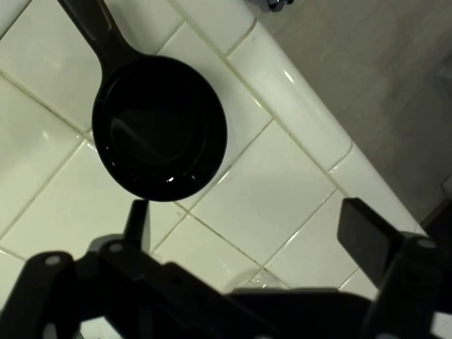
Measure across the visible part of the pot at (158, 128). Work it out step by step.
Actual size ~ 6.8 cm
Opposite edges: (94, 102), (198, 72)
Size in the image = sqrt((198 - 94)**2 + (102 - 72)**2) = 108 px
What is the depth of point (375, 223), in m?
0.133
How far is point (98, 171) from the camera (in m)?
0.281
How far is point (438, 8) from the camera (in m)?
1.377
